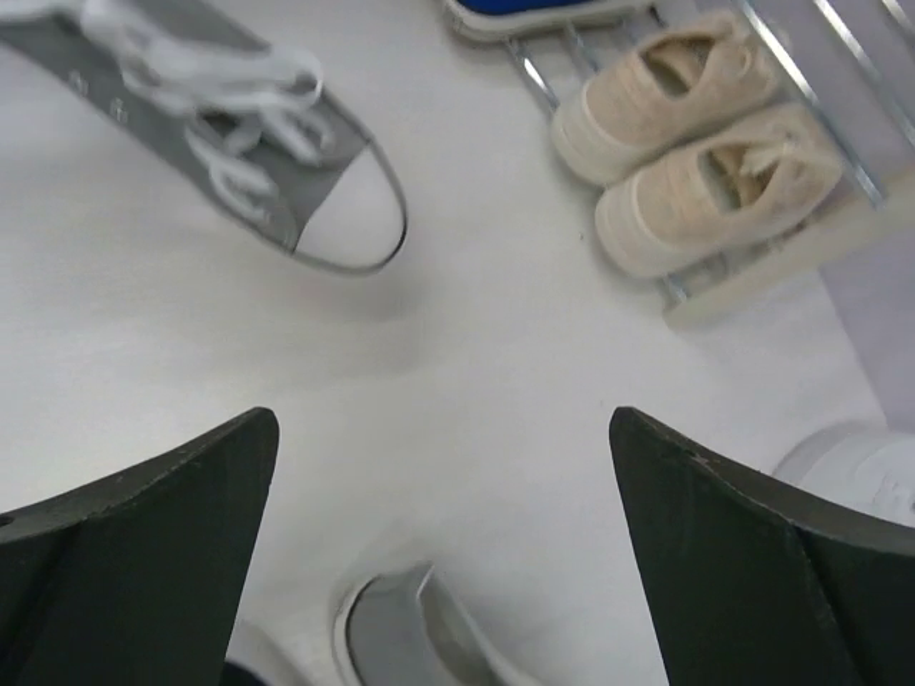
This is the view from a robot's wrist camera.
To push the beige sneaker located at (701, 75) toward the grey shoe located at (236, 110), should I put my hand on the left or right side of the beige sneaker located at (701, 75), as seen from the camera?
right
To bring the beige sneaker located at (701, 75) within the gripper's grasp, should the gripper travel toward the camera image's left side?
no
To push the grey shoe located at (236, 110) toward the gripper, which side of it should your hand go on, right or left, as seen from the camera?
left
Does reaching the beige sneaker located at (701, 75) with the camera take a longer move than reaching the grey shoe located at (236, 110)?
yes
